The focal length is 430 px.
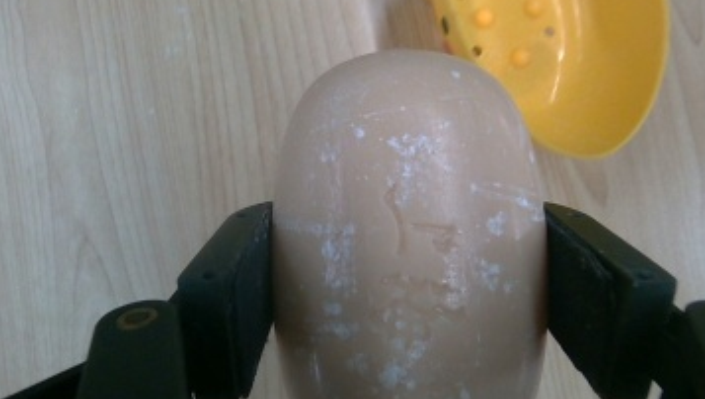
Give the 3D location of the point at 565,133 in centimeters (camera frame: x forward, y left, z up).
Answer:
(14.5, -7.3, 2.3)

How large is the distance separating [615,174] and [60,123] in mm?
241

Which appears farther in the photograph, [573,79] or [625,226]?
[625,226]

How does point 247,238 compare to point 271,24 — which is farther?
point 271,24

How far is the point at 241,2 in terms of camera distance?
186 millimetres

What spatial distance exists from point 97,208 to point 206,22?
3.49 inches

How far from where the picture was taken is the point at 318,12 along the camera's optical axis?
0.19m

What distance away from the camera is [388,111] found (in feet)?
0.24

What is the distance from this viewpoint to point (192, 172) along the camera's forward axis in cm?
18.0

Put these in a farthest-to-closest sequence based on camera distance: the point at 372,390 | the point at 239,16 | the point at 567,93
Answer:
the point at 239,16 > the point at 567,93 > the point at 372,390

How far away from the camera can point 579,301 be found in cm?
7.1

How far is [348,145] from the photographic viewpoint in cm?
7.2

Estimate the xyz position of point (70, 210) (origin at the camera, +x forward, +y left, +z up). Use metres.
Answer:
(0.176, 0.113, -0.004)

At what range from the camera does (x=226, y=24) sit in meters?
0.18

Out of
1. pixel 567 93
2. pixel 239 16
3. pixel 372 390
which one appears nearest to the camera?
pixel 372 390

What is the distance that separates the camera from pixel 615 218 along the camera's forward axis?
0.628 ft

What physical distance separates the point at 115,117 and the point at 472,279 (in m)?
0.17

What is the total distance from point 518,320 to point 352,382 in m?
0.03

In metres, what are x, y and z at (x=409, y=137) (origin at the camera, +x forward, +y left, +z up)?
(0.071, -0.010, 0.010)

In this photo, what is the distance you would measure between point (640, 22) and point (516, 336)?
0.460 feet

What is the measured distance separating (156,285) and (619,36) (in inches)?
8.03

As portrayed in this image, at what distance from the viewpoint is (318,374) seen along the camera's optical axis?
0.231ft

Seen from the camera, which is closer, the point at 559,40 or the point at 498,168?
the point at 498,168
